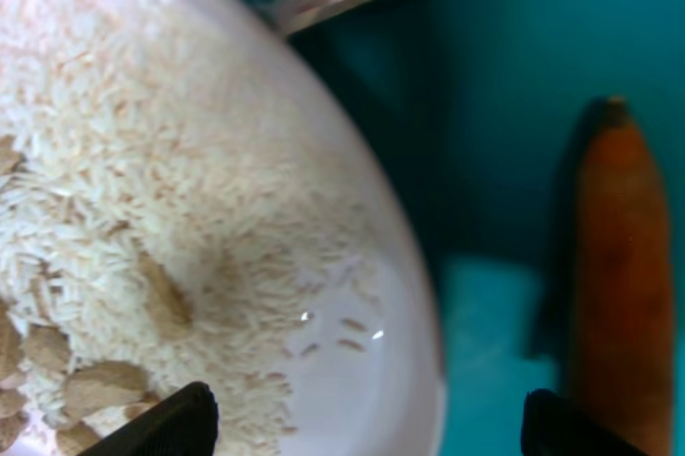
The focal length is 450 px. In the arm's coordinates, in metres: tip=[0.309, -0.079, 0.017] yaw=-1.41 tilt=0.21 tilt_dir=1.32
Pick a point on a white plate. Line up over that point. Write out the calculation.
White plate: at (371, 394)
Going straight down, the gripper lands at: (382, 354)
Offset right in the picture ~ -0.002 m
Offset up in the picture ~ -0.013 m
Picture right, in the arm's axes = (cos(yaw), sin(yaw)) = (cos(-1.41), sin(-1.41)) = (0.160, -0.987)
Picture up, in the arm's axes = (-sin(yaw), cos(yaw)) = (0.987, 0.160)
Move = offset right * picture right + offset up * picture up = -0.002 * (0.160, -0.987) + (-0.013) * (0.987, 0.160) = (-0.013, 0.000) m
Goal = tip + move = (0.309, -0.079) + (-0.013, 0.000) = (0.296, -0.079) m
Length of the move = sqrt((-0.013)**2 + 0.000**2) = 0.013 m
Lined up before moving (within 0.02 m)? 0.013 < 0.02, so yes
